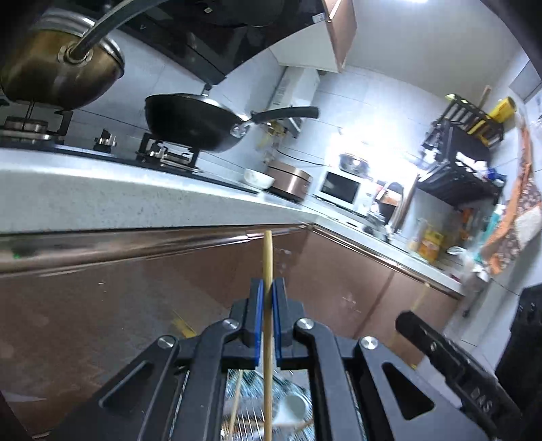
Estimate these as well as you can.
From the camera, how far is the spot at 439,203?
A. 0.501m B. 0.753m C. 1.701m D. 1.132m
D. 1.132m
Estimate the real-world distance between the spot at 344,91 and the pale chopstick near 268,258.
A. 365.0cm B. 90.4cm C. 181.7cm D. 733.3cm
C. 181.7cm
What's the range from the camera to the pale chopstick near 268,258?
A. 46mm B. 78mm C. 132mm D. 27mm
C. 132mm
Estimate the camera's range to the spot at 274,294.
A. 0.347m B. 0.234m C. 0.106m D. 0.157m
C. 0.106m
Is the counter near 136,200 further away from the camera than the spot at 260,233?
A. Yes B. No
B. No
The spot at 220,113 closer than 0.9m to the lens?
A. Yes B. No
A. Yes
